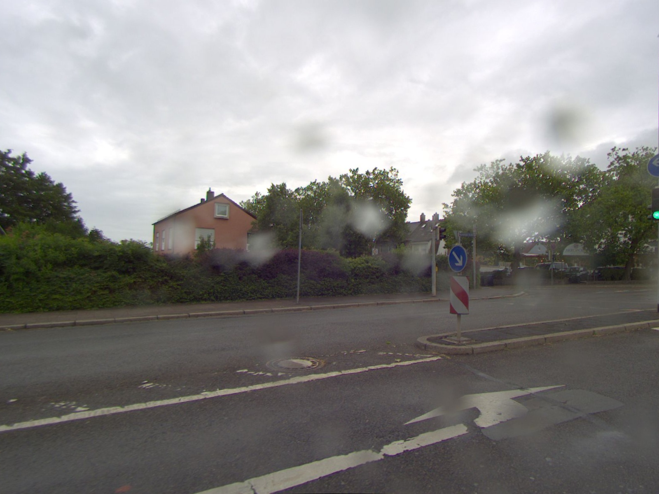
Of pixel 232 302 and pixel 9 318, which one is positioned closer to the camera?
pixel 9 318

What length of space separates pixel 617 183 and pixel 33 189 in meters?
62.5

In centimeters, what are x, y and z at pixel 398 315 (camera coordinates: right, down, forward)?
(115, 109, 668)

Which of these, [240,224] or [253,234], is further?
[240,224]

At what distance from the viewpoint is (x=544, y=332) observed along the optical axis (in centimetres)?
694

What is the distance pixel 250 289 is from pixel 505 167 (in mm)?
31829

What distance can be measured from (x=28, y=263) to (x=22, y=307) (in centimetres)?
119

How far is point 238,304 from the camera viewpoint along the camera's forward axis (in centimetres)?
1270

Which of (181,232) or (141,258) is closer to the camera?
(141,258)

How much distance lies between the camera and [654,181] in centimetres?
3231

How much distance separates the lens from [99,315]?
10.2 m

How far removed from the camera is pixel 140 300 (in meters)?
13.1

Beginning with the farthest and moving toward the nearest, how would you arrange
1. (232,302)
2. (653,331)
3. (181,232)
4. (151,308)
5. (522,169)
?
(181,232)
(522,169)
(232,302)
(151,308)
(653,331)

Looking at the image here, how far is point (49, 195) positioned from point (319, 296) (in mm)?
48657

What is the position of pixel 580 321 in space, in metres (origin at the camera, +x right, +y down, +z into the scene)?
(5.11, 1.46, 8.11)

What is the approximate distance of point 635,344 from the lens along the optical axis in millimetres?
6662

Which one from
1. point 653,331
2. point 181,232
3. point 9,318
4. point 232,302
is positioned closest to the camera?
point 653,331

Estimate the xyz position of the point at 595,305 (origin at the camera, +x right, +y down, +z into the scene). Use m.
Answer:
(7.79, 1.65, 11.64)

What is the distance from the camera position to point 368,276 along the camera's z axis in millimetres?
17756

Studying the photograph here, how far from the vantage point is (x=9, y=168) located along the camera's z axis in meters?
48.8

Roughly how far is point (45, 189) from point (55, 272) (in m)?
47.9

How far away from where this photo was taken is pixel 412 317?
6580 mm

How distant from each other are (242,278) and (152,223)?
1669 inches
